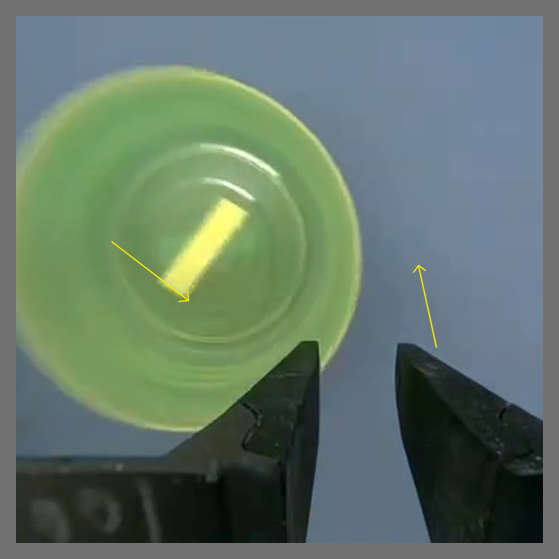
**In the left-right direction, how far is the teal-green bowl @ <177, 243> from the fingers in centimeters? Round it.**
left: 6

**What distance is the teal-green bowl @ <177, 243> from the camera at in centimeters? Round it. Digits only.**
19

